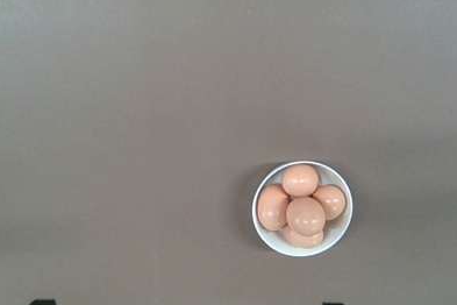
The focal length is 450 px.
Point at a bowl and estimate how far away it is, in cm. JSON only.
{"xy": [334, 228], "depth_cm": 54.0}
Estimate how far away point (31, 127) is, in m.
0.551
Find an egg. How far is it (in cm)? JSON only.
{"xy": [272, 204], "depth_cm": 52.8}
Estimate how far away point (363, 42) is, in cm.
53.2
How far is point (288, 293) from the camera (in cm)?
60.2
